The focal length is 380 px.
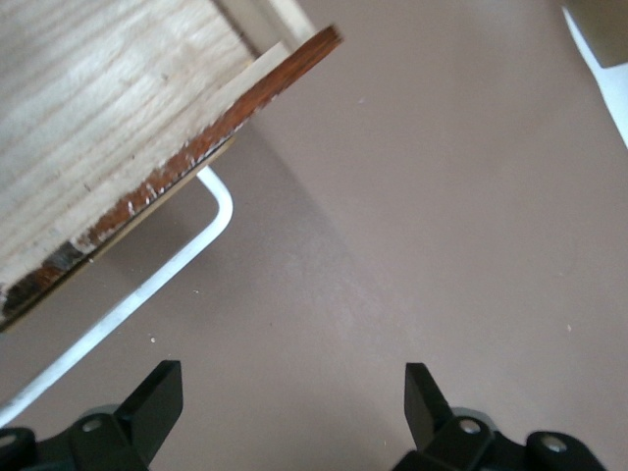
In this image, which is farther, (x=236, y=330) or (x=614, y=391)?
(x=614, y=391)

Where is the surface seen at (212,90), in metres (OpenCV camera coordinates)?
(-0.058, -0.083, 0.212)

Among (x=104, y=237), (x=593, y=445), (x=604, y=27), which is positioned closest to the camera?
(x=104, y=237)

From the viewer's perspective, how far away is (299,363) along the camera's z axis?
0.378 metres

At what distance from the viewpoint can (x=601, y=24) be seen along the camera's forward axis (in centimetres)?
43.6

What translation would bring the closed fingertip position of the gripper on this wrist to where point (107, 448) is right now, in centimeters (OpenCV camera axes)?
(-4.5, -0.7, -6.4)

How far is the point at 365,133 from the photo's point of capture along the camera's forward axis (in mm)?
377

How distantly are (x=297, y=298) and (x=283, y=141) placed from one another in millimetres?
150

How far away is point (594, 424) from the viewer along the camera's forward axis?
20.67 inches

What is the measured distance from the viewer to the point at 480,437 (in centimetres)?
10.1

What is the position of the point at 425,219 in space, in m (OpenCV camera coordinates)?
(0.116, -0.022, 0.408)

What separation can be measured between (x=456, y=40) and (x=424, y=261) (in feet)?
0.775

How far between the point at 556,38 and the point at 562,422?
486mm

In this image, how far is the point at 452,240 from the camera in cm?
42.2

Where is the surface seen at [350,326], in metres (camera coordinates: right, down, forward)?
(0.035, 0.089, 0.392)

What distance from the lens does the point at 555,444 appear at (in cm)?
9.5

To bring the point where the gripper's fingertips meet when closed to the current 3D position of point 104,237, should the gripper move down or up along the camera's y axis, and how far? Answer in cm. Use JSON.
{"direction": "up", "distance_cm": 6.3}

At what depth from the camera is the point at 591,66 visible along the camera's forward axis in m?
0.458

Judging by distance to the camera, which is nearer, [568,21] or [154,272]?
[154,272]

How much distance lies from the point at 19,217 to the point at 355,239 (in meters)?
0.272

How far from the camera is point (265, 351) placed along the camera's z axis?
366 millimetres

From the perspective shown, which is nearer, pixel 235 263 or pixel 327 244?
pixel 235 263

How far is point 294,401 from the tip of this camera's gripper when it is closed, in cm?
23.9

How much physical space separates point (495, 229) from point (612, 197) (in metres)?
0.194

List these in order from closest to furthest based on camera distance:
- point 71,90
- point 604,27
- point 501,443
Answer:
1. point 501,443
2. point 71,90
3. point 604,27

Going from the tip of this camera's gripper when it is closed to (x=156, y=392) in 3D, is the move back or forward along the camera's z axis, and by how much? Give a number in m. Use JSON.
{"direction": "back", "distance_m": 0.033}

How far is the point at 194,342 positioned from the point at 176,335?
0.059 ft
